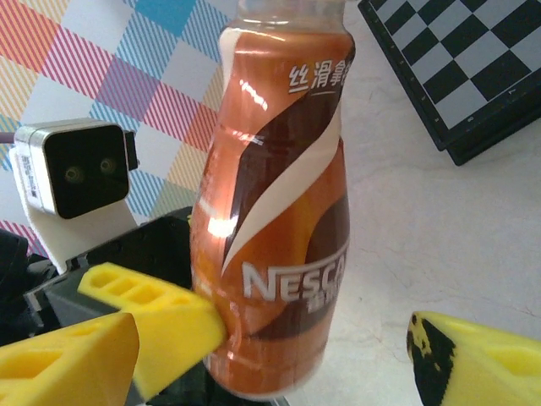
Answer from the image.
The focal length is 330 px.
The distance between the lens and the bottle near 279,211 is 10cm.
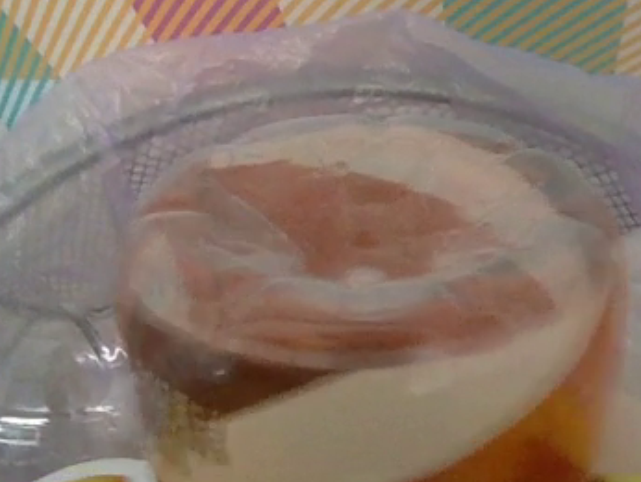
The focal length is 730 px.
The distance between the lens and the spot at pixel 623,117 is 16cm.
